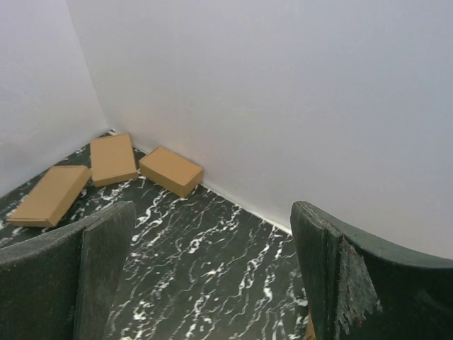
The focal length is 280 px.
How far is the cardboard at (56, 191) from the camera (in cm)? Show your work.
Actual span ≈ 20.8 cm
Edges: (28, 226), (78, 165)
Apparent span = √((78 - 28)² + (226 - 165)²) = 79 px
Distance from the camera = focal length × actual span / apparent span = 280 × 20.8 / 79 = 73.7 cm
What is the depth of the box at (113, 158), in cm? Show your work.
Actual span ≈ 13.0 cm
Edges: (91, 163), (133, 155)
Apparent span = √((133 - 91)² + (163 - 155)²) = 43 px
Distance from the camera = focal length × actual span / apparent span = 280 × 13.0 / 43 = 84.7 cm
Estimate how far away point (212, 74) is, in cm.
64.7
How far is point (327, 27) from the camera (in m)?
0.464
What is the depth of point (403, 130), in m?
0.484
